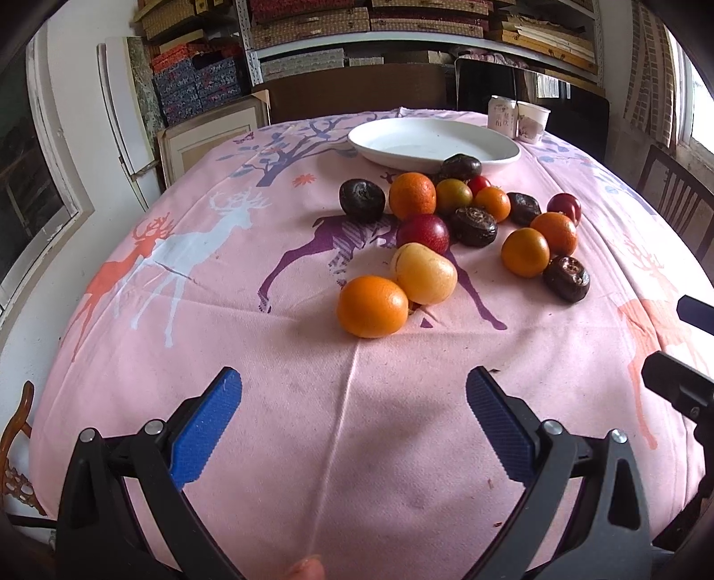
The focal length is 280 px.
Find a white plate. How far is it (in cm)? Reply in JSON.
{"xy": [407, 143], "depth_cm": 39.2}
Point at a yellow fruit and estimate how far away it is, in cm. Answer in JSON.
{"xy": [373, 307], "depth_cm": 14.6}
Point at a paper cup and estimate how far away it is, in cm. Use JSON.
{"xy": [531, 115], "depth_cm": 37.1}
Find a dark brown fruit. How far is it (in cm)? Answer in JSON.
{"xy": [566, 276], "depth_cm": 15.5}
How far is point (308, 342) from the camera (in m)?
0.166
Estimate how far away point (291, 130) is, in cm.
54.5
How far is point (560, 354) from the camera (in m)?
0.131
